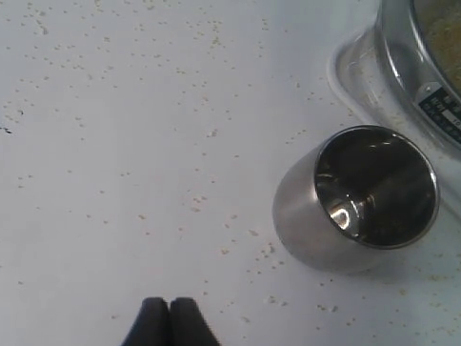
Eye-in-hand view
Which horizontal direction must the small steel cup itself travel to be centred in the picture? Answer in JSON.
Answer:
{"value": "left"}
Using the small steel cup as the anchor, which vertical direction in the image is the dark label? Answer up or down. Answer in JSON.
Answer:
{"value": "up"}
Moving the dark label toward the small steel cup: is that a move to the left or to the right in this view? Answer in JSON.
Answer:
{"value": "left"}
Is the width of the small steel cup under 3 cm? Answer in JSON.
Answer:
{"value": false}
